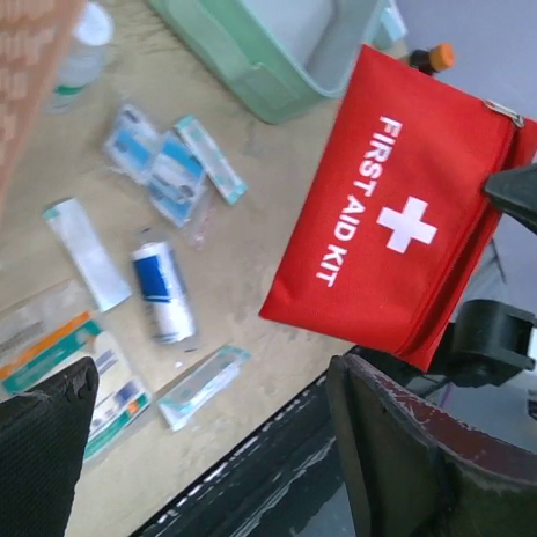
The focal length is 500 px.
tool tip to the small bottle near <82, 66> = 260 mm
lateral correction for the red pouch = 103 mm to the right
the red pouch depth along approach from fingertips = 161 mm
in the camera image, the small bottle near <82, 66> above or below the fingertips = above
